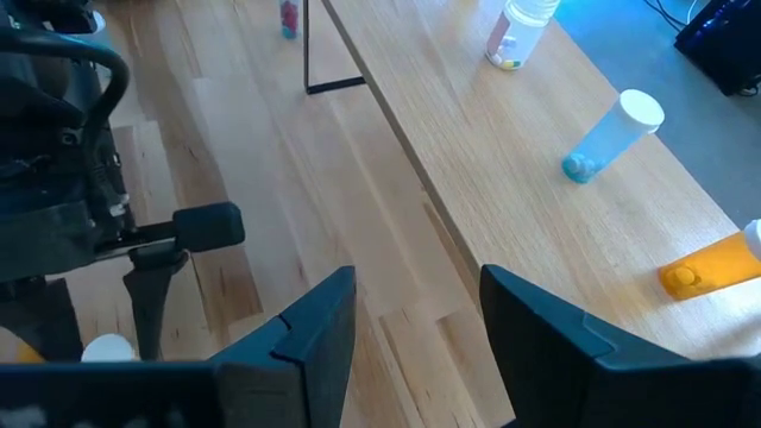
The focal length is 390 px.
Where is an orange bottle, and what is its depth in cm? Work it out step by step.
Location: (722, 265)
Endpoints: (708, 246), (728, 285)
Apparent span = sqrt((728 - 708)^2 + (285 - 246)^2) = 44 px
Physical span: about 2.3 cm
Distance from the camera = focal length * physical span / apparent span = 390 * 2.3 / 44 = 20.4 cm
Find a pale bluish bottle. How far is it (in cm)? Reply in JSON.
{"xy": [633, 119], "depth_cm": 21.0}
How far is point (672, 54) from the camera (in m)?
2.174
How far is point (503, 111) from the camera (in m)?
0.276
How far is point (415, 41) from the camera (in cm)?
29.6
